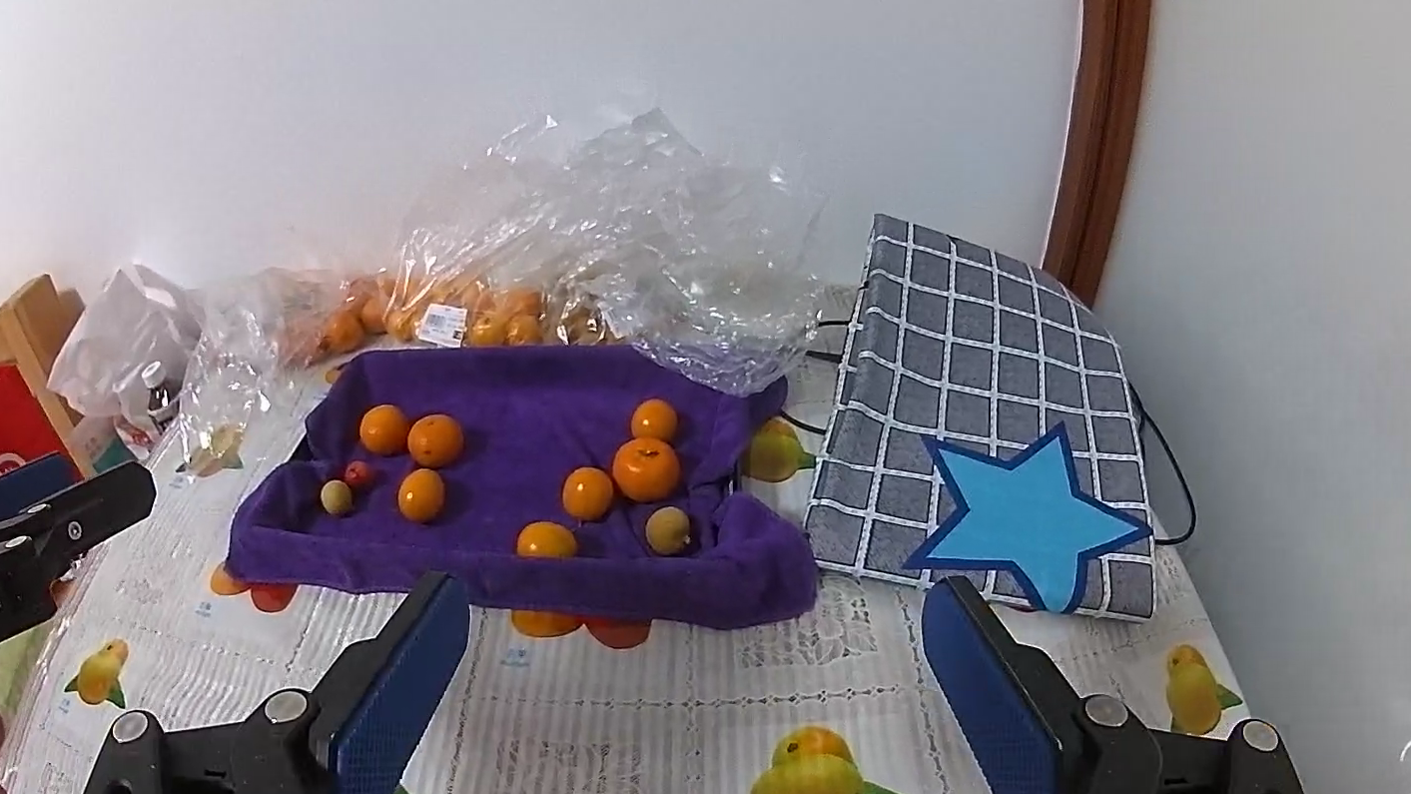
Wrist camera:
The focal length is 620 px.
Q1. Direction check: does moving the oval orange fruit at x=381, y=428 to the large orange at x=647, y=473 mean going left or right in the image?
A1. right

Q2. To bring the smaller orange at x=420, y=496 to the large orange at x=647, y=473, is the motion to the right or to the left in the image?
A2. right

Q3. The large orange at x=647, y=473 narrower than 2 cm? (yes/no)
A3. no

